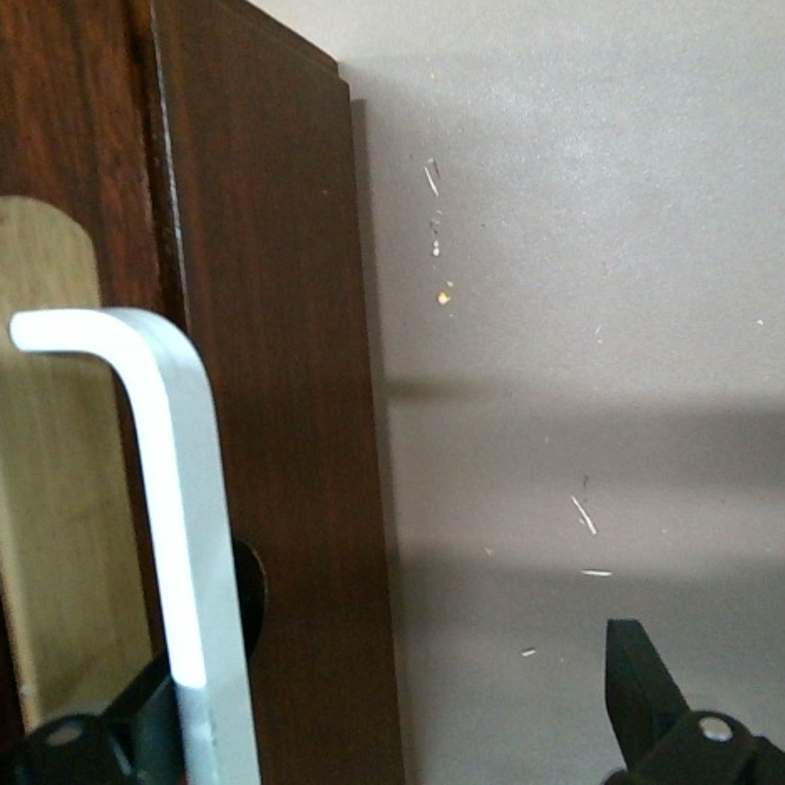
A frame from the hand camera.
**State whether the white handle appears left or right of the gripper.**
I'd say left.

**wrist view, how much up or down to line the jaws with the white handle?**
Should be 7.1 cm up.

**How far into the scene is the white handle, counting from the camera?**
Depth: 11.4 cm.

